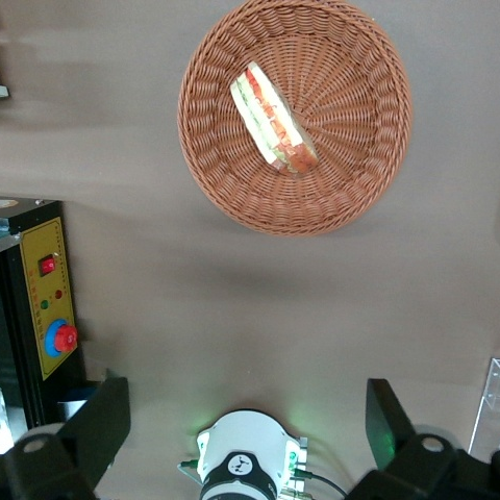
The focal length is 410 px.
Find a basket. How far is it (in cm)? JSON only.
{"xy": [361, 156], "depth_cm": 55.3}
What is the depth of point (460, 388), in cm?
68.1
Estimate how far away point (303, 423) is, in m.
0.73
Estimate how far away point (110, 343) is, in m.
0.70
